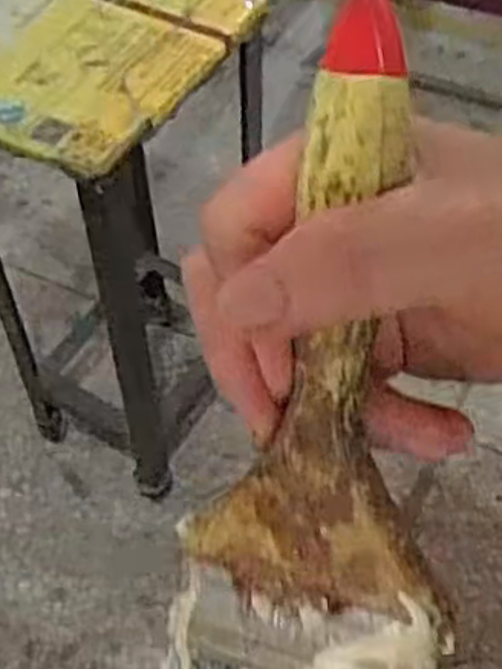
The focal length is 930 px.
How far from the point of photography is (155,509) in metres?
1.098

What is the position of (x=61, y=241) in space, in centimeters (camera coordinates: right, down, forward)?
(-27.6, -13.3, 137.1)

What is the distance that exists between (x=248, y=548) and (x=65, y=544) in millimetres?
906

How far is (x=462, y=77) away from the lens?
161.0 cm

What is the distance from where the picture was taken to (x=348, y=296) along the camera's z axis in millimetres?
194

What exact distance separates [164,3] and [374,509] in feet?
2.208

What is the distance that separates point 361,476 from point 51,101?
1.897 ft

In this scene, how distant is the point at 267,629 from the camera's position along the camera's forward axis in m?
0.228

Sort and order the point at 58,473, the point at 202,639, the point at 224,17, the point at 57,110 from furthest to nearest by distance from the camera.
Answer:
1. the point at 58,473
2. the point at 224,17
3. the point at 57,110
4. the point at 202,639

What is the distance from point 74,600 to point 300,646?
868mm

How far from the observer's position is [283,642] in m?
0.225

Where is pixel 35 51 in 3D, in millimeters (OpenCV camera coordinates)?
(-172, -225, 766)

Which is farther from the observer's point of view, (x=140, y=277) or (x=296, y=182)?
(x=140, y=277)

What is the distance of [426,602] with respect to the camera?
20.7 cm

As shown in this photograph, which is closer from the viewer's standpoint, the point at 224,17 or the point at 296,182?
the point at 296,182

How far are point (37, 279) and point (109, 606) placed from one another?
0.496 m

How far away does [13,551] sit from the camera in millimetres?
1073

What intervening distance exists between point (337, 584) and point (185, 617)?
1.87 inches

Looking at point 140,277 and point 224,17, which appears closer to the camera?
point 224,17

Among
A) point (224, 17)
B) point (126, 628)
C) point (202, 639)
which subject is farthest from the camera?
point (126, 628)

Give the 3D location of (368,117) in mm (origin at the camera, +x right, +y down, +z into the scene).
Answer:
(25, -46, 204)

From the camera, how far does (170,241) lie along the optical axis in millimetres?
1387

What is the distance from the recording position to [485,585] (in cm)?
102.9
